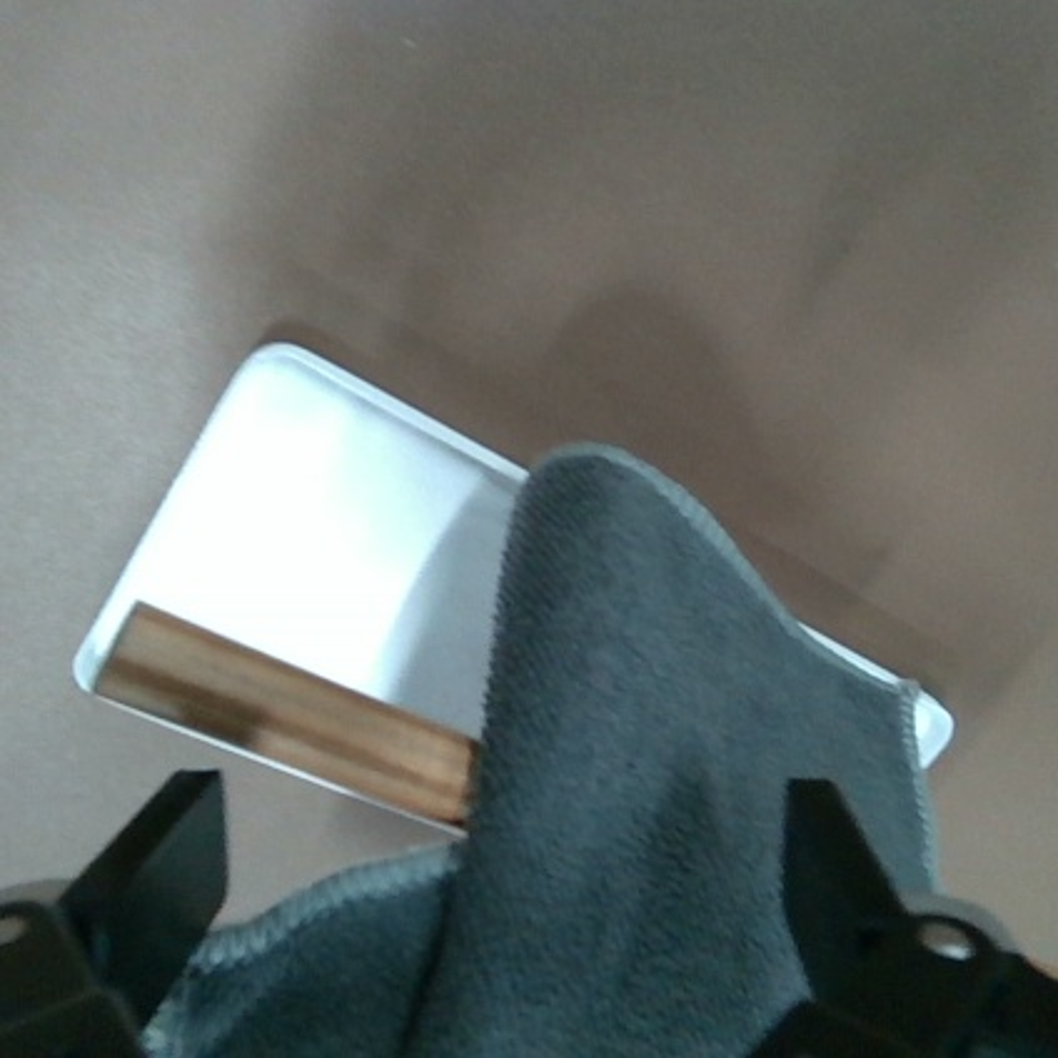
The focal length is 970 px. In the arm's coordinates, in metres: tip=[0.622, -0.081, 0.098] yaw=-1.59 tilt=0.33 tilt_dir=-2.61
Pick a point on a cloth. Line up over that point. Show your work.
Cloth: at (647, 787)
Going straight down, the gripper lands at: (506, 835)
Gap right in the image ≈ 0.026 m
Gap up in the image ≈ 0.004 m
Image right, in the arm's axes = (cos(yaw), sin(yaw)) = (cos(-1.59), sin(-1.59)) = (-0.019, -1.000)
Image up, in the arm's axes = (-sin(yaw), cos(yaw)) = (1.000, -0.019)
Move = gap right · image right + gap up · image up = 0.026 · (-0.019, -1.000) + 0.004 · (1.000, -0.019) = (0.004, -0.026) m
New position = tip + move = (0.622, -0.081) + (0.004, -0.026) = (0.626, -0.107) m
Distance to move = √(0.004² + (-0.026)²) = 0.026 m
Lined up already (within 0.02 m)? 0.026 ≥ 0.02, so no
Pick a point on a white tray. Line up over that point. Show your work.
White tray: at (323, 572)
Going straight down, the gripper lands at: (506, 835)
Gap right in the image ≈ -0.034 m
Gap up in the image ≈ 0.006 m
Image right, in the arm's axes = (cos(yaw), sin(yaw)) = (cos(-1.59), sin(-1.59)) = (-0.019, -1.000)
Image up, in the arm's axes = (-sin(yaw), cos(yaw)) = (1.000, -0.019)
Move = gap right · image right + gap up · image up = -0.034 · (-0.019, -1.000) + 0.006 · (1.000, -0.019) = (0.007, 0.034) m
New position = tip + move = (0.622, -0.081) + (0.007, 0.034) = (0.629, -0.047) m
Distance to move = √(0.007² + 0.034²) = 0.035 m
Lined up already (within 0.02 m)? 0.035 ≥ 0.02, so no
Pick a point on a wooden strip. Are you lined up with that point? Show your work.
Wooden strip: at (288, 717)
Going straight down, the gripper lands at: (506, 835)
Gap right in the image ≈ -0.032 m
Gap up in the image ≈ 0.030 m
Image right, in the arm's axes = (cos(yaw), sin(yaw)) = (cos(-1.59), sin(-1.59)) = (-0.019, -1.000)
Image up, in the arm's axes = (-sin(yaw), cos(yaw)) = (1.000, -0.019)
Move = gap right · image right + gap up · image up = -0.032 · (-0.019, -1.000) + 0.030 · (1.000, -0.019) = (0.031, 0.031) m
New position = tip + move = (0.622, -0.081) + (0.031, 0.031) = (0.653, -0.050) m
Distance to move = √(0.031² + 0.031²) = 0.044 m
Lined up (within 0.02 m)? 0.044 ≥ 0.02, so no
